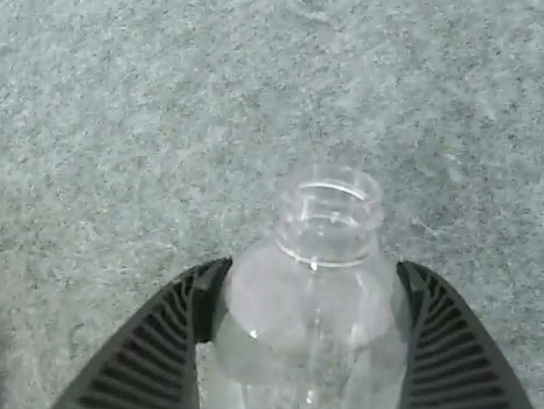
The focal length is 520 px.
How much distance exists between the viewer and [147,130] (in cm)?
29.7

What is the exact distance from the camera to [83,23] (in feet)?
1.139

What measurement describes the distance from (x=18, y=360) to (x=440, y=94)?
0.789 ft

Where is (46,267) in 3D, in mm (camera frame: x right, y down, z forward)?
(-115, 32, 283)

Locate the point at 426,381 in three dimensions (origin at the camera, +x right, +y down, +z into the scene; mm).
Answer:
(27, 31, 92)

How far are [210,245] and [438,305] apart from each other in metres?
0.158

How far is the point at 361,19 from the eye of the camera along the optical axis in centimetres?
28.1

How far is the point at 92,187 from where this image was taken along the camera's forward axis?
0.962 feet

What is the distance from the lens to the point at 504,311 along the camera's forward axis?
20.4 cm

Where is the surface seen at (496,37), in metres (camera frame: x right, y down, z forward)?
(0.111, -0.083, 0.252)

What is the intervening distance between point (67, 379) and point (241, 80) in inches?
6.73

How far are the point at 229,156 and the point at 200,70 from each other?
61 millimetres

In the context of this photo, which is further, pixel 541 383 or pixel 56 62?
pixel 56 62

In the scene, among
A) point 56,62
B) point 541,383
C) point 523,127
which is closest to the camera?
point 541,383

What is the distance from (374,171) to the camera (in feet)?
0.802

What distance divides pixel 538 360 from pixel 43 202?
25.6cm

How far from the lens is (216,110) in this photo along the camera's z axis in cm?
28.8

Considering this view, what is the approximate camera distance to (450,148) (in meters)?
0.237

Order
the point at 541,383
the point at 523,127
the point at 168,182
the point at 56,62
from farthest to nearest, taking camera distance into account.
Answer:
the point at 56,62, the point at 168,182, the point at 523,127, the point at 541,383

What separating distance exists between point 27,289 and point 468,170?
22.5cm

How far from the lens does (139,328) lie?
0.107m

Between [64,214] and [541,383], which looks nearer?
[541,383]
